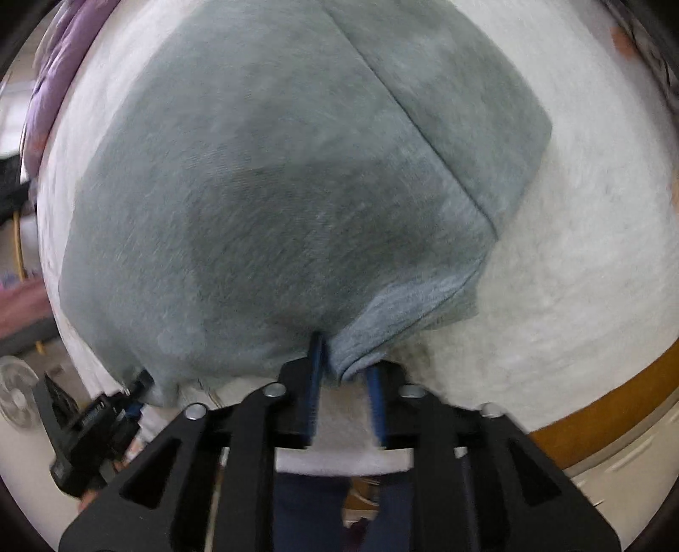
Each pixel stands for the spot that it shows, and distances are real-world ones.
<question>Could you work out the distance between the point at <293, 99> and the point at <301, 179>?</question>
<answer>My estimate is 4 centimeters.</answer>
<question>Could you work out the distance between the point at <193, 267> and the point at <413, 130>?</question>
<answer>My estimate is 12 centimeters.</answer>
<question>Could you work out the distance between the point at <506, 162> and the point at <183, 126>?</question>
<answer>My estimate is 16 centimeters.</answer>
